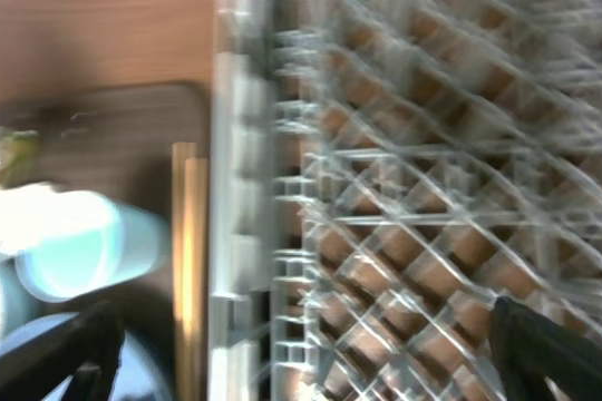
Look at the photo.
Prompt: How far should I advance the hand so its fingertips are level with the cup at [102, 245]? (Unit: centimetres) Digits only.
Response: 15.9

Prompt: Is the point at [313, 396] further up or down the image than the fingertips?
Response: down

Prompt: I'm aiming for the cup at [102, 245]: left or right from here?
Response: left

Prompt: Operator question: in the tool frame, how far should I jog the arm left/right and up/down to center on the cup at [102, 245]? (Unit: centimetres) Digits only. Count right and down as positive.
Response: [-15.6, 7.3]

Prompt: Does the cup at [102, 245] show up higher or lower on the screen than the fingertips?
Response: higher

